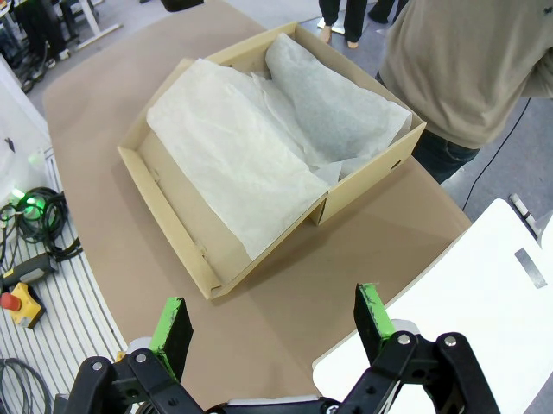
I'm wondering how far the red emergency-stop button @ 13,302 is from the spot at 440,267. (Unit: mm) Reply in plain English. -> Best guess: 786 millimeters.
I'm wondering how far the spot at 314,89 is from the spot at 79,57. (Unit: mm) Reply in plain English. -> Best guess: 2293 millimeters.
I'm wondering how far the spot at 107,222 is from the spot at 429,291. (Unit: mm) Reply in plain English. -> Best guess: 550 millimeters.
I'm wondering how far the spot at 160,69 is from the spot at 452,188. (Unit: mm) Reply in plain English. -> Best guess: 1090 millimeters.
